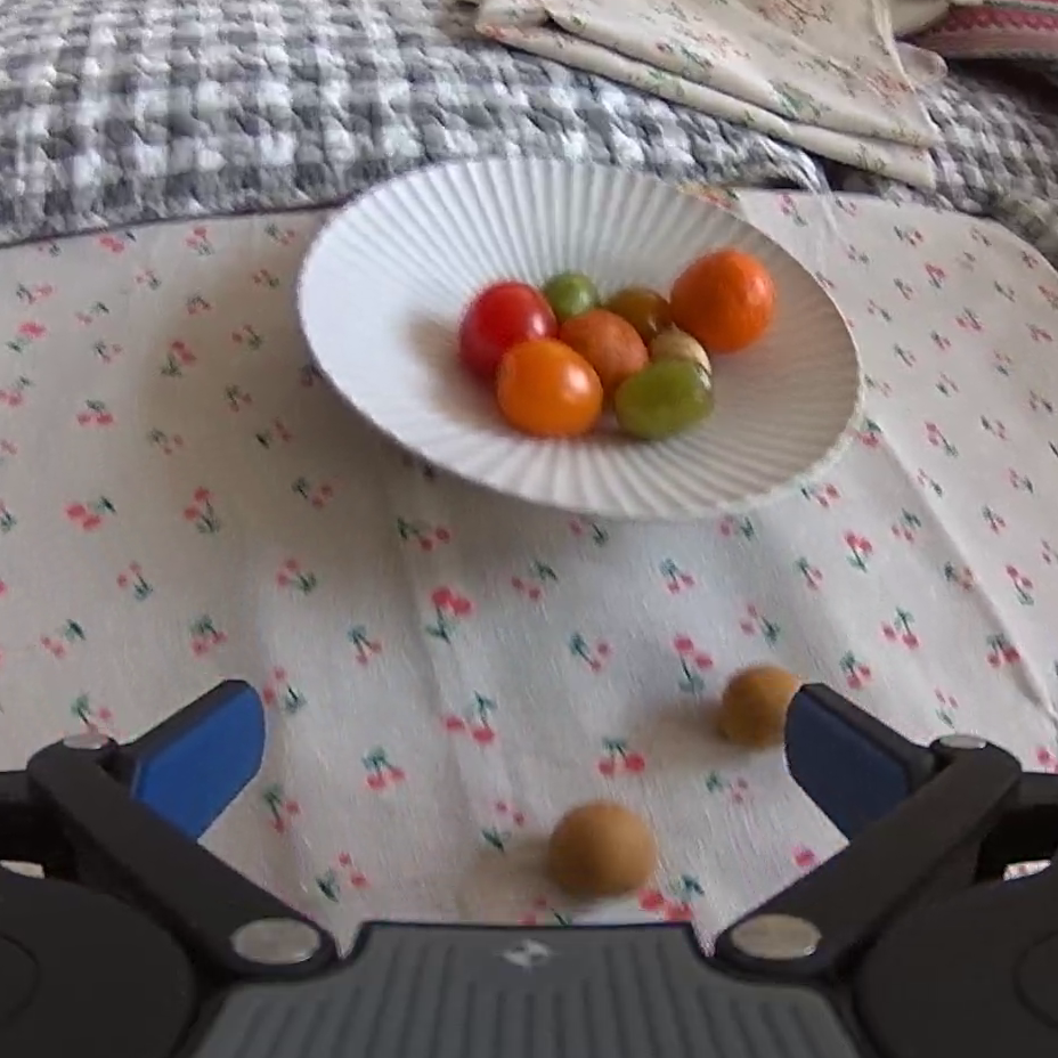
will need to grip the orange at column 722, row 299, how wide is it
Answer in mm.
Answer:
About 39 mm.
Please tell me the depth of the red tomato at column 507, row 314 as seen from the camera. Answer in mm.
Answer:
About 306 mm.
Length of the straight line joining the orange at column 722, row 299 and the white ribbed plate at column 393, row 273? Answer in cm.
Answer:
About 13 cm.
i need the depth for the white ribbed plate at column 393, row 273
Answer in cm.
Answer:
About 33 cm.
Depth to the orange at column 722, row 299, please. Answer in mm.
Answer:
About 314 mm.
